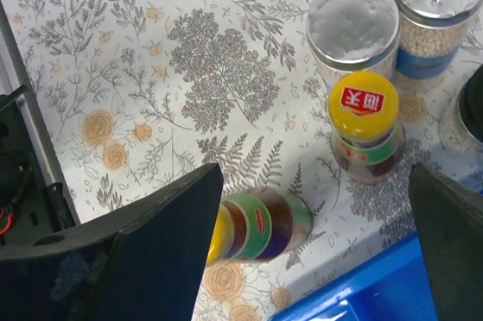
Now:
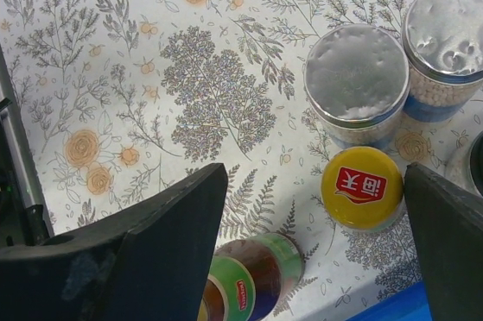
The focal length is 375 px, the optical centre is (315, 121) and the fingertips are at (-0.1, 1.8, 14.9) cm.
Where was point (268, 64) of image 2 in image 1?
[269, 39]
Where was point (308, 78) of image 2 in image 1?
[309, 32]
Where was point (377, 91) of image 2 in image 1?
[371, 35]
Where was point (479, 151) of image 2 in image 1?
[466, 95]
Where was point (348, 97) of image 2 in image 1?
[346, 42]
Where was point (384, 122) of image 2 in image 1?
[380, 65]
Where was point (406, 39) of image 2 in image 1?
out of view
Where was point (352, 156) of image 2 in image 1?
[353, 78]
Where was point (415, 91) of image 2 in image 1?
[406, 45]
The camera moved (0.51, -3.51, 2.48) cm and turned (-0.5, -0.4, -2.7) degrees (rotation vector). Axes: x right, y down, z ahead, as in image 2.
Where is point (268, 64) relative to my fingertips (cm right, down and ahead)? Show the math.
Same point in image 1: (269, 39)
Lens distortion: small
With the camera's turn undone = (269, 39) rotated by (0.5, 0.4, 2.7) degrees = (276, 34)
Disparity in y = 34 - 64 = -30 px
Pixels from centre = 34 - 121 = -87 px
Depth = (focal length * move down - pixels from centre * move ahead) / disparity = (375 * (-3.51) - (-87) * 2.48) / (-30) = (-1316.25 - (-215.76)) / (-30) = -1100.49 / (-30) = 36.7 cm
Right of the camera = (x - centre x) * depth / focal length = (268 - 315) * 36.7 / 375 = -4.6 cm
Down from the camera = (y - centre y) * depth / focal length = (64 - 121) * 36.7 / 375 = -5.6 cm
Offset = (right, down, depth) - fingertips = (-4.6, -5.6, 36.7) - (-0.1, 1.8, 14.9) = (-4.5, -7.4, 21.8) cm
Between the fingers? no
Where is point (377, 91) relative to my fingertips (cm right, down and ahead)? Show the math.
Same point in image 1: (371, 35)
Lens distortion: small
With the camera's turn undone = (371, 35) rotated by (0.5, 0.4, 2.7) degrees = (378, 34)
Disparity in y = 34 - 91 = -57 px
Pixels from centre = 34 - 121 = -87 px
Depth = (focal length * move down - pixels from centre * move ahead) / disparity = (375 * (-3.51) - (-87) * 2.48) / (-57) = (-1316.25 - (-215.76)) / (-57) = -1100.49 / (-57) = 19.3 cm
Right of the camera = (x - centre x) * depth / focal length = (377 - 315) * 19.3 / 375 = 3.2 cm
Down from the camera = (y - centre y) * depth / focal length = (91 - 121) * 19.3 / 375 = -1.5 cm
Offset = (right, down, depth) - fingertips = (3.2, -1.5, 19.3) - (-0.1, 1.8, 14.9) = (3.3, -3.3, 4.4) cm
Between the fingers? no
